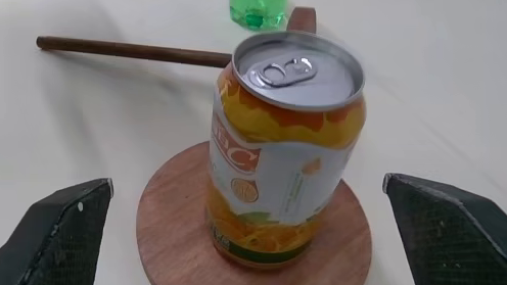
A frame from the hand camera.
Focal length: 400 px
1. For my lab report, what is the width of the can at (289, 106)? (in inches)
~2.4in
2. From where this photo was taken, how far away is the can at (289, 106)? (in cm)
~14.6cm
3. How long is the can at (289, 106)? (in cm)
~11.8cm
